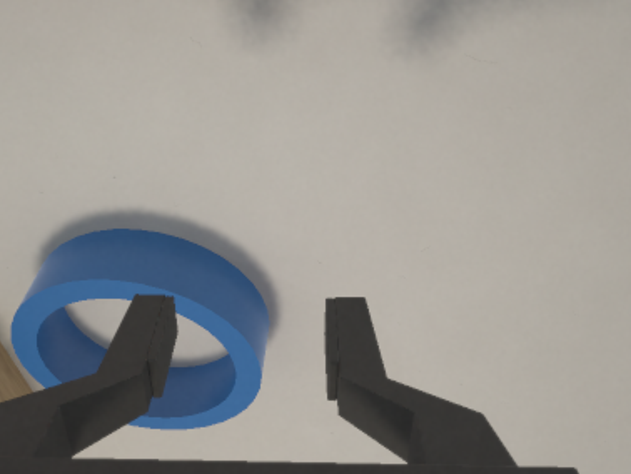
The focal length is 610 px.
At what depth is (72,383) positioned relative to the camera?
10.8 centimetres

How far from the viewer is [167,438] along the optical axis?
323 mm

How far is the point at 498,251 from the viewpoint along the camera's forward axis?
8.38 inches

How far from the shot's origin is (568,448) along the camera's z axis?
0.300 m

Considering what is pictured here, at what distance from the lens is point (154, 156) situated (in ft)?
0.632

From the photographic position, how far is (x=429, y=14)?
15.4 cm

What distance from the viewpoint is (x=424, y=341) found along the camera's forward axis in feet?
0.824

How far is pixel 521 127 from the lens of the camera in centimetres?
17.7

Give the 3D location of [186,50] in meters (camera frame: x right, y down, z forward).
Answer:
(-0.037, -0.053, 0.165)

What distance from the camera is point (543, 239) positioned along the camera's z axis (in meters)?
0.208
